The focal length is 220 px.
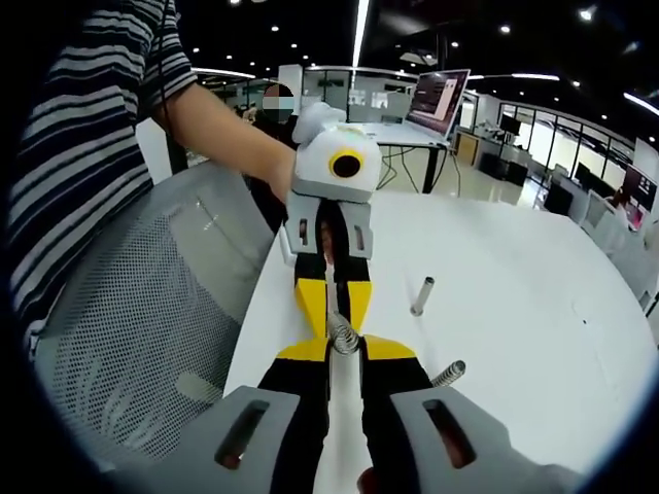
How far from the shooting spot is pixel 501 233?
0.431 meters

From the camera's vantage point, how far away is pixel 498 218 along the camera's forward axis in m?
0.496

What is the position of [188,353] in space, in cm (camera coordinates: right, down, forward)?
(-16.8, 12.3, 18.1)

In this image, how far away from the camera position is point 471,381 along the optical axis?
17.2cm

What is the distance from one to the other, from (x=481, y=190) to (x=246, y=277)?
3744 millimetres

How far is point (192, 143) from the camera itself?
0.232m

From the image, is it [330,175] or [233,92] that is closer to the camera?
[330,175]

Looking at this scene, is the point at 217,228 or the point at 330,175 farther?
the point at 217,228

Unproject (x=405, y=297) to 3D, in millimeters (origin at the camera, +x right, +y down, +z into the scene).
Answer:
(91, 72, 280)

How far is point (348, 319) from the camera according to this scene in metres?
0.157

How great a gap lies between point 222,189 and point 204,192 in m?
0.038

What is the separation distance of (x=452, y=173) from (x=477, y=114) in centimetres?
238.8

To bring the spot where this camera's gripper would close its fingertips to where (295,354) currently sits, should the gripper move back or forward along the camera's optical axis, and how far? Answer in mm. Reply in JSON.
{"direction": "back", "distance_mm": 35}

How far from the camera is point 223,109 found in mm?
228

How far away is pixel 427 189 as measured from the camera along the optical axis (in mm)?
807

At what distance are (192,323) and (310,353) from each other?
0.643 ft

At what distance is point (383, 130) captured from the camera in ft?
2.051

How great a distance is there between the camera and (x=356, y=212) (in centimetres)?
20.3

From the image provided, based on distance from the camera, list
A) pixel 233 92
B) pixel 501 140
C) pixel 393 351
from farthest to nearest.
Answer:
pixel 233 92
pixel 501 140
pixel 393 351

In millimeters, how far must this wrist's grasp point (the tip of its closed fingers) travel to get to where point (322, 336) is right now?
22

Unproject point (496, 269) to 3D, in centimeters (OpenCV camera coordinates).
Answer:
(29.4, 4.5, 32.6)

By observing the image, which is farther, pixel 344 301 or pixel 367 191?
pixel 367 191

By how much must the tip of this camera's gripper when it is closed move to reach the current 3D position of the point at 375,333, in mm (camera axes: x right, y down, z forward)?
(39, 41, 110)

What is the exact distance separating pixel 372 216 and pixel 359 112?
16.662 feet

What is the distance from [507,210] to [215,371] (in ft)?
2.691

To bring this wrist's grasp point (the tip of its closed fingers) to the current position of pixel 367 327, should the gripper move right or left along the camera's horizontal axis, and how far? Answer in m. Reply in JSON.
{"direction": "right", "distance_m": 0.030}

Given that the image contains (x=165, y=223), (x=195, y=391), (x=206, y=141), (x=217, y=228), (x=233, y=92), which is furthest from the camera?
(x=233, y=92)
